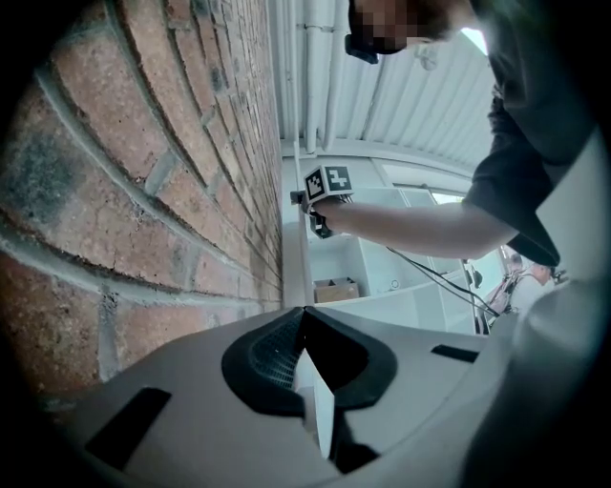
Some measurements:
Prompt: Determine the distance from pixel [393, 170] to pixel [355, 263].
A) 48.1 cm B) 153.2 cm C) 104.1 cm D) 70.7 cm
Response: B

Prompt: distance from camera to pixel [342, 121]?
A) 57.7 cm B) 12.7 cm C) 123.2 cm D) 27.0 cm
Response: C

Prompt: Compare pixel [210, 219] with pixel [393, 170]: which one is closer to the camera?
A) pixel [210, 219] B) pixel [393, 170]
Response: A

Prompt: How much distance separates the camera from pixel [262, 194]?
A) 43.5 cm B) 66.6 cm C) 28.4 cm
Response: A

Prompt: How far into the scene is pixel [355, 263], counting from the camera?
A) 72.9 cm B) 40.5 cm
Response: A

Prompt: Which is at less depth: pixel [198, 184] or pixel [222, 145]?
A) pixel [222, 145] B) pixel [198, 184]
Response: B

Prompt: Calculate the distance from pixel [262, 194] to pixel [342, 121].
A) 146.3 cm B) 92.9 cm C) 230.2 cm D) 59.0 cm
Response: A

